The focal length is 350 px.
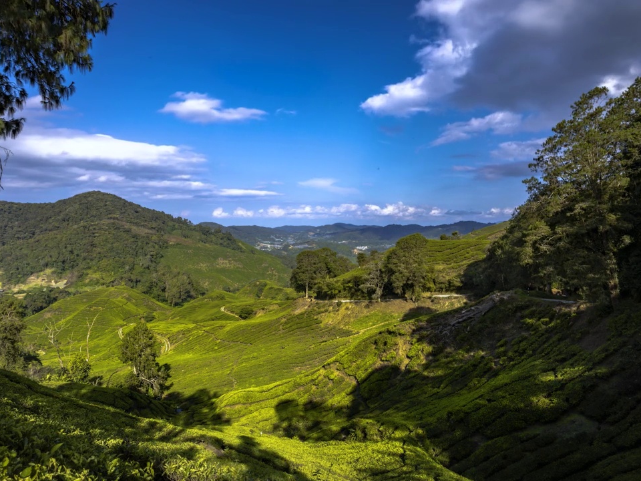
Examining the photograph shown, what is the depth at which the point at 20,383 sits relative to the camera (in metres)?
16.0

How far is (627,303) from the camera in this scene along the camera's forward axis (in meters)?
24.1

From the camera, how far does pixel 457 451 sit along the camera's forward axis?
60.7 feet

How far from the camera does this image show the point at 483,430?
19.1m

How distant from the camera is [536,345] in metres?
26.6

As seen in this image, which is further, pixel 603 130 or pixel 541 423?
pixel 603 130

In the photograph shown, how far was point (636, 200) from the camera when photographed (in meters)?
28.2

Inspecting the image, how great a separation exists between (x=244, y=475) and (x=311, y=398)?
27150mm

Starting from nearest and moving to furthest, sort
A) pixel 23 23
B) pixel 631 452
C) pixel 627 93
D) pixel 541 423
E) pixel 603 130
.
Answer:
1. pixel 23 23
2. pixel 631 452
3. pixel 541 423
4. pixel 603 130
5. pixel 627 93

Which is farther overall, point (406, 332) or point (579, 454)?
point (406, 332)

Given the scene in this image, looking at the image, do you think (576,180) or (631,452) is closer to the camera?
(631,452)

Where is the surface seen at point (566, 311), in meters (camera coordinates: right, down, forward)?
(18.08, 5.29, 27.31)

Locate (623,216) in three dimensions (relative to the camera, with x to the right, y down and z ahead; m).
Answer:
(20.75, -1.63, 25.69)

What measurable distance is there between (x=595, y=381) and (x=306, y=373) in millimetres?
26418

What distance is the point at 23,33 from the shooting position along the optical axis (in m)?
8.63

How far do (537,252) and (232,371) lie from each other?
4831 centimetres

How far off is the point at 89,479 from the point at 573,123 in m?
31.2

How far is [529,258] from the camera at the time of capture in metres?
29.6

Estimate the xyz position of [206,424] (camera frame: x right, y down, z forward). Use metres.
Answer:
(-11.21, 17.88, 32.97)

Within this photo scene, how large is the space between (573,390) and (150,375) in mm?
58300

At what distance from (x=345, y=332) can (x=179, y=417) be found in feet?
116

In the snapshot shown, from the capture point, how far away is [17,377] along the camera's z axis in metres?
16.7

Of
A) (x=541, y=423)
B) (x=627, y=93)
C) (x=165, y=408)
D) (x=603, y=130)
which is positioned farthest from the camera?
(x=165, y=408)
